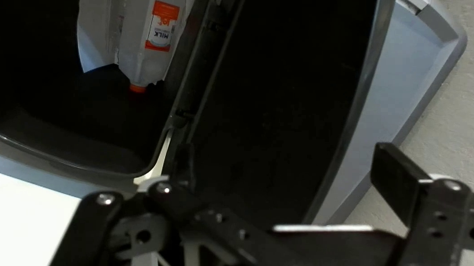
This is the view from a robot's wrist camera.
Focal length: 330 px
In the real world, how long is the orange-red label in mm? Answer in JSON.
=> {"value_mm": 102}
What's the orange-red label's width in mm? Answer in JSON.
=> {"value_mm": 56}
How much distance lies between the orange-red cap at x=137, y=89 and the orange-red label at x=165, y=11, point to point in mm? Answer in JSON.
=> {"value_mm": 191}
